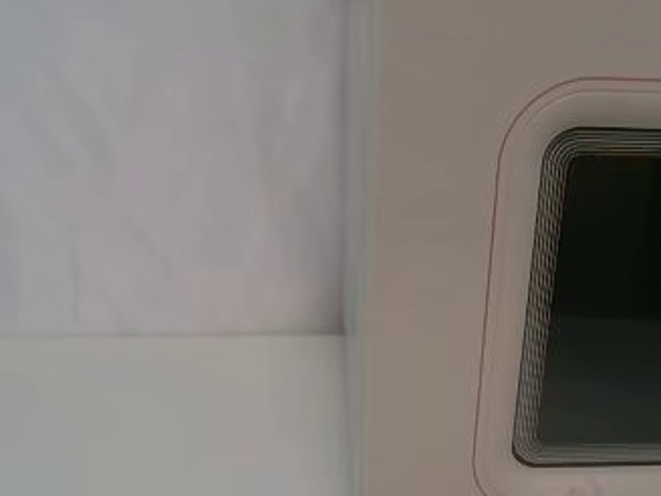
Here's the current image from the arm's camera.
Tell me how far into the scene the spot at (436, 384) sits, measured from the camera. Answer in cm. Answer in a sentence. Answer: That's 27cm.
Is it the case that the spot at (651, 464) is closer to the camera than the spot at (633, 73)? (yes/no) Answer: no
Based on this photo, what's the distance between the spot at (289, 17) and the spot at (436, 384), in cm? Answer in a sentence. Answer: It's about 31cm.
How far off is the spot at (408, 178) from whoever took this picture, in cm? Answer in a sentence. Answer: The camera is 24cm from the spot at (408, 178).
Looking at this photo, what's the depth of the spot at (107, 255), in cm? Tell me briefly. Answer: Looks like 56cm.
